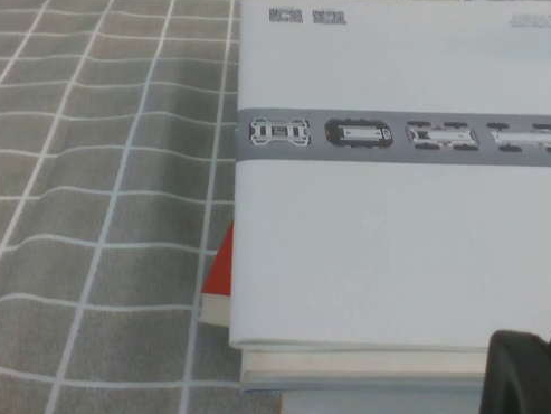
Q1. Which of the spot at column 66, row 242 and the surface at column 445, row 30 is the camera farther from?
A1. The surface at column 445, row 30

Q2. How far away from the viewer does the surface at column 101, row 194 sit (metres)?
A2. 0.359 m

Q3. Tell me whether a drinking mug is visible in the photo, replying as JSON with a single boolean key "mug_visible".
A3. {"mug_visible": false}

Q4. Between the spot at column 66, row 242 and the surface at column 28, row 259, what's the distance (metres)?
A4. 0.019 m

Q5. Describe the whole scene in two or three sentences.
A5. A stack of books or booklets sits on a grey cloth with a grid of pale lines. The top one has a white cover crossed by a grey band with small pictures on it, and something red sticks out from beneath it on the left. A dark object, probably part of the gripper, shows at the lower right corner.

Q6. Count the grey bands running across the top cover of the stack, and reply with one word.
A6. One

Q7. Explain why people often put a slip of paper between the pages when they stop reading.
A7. It marks their place so they can easily pick up where they left off.

